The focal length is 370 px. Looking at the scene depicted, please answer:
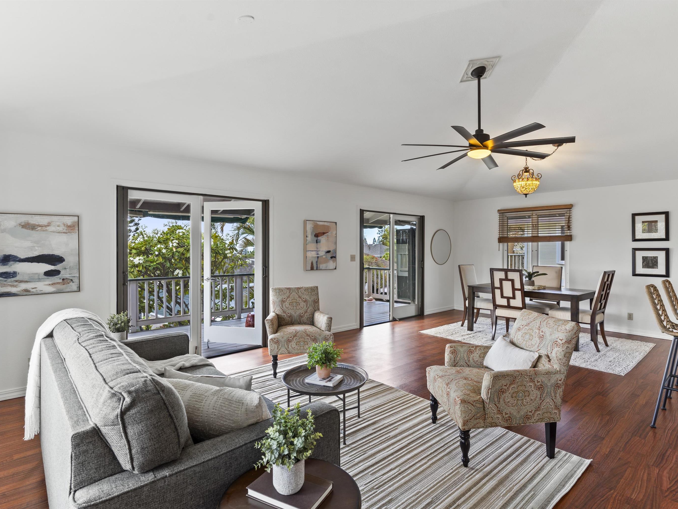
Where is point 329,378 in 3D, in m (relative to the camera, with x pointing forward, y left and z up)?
(2.54, 0.06, -0.86)

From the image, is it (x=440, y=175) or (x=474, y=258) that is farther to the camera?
(x=474, y=258)

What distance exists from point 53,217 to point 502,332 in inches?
222

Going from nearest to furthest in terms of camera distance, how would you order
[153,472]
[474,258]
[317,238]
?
[153,472]
[317,238]
[474,258]

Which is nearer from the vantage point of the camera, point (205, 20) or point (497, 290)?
point (205, 20)

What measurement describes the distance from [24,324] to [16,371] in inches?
16.1

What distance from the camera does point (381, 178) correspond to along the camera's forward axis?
5.52 meters

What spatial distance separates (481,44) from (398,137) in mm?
1537

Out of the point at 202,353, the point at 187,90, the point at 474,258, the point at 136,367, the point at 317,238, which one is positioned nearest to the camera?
the point at 136,367

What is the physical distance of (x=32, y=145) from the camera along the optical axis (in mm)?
3285

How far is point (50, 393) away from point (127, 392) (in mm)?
804

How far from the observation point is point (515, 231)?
668 centimetres

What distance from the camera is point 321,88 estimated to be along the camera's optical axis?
3165 millimetres

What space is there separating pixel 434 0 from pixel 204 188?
304 cm

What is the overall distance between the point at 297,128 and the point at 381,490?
319 centimetres

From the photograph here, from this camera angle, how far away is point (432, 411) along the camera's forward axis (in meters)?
2.69

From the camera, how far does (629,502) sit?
6.03 feet

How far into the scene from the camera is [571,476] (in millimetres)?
2038

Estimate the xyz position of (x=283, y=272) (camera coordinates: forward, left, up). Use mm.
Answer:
(4925, 732, -238)

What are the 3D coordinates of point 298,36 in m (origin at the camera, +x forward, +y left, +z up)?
(2.47, 0.27, 1.46)

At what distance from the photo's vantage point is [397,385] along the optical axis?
3.45 m

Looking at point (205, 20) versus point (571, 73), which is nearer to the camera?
point (205, 20)

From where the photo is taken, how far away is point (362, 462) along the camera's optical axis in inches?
87.2
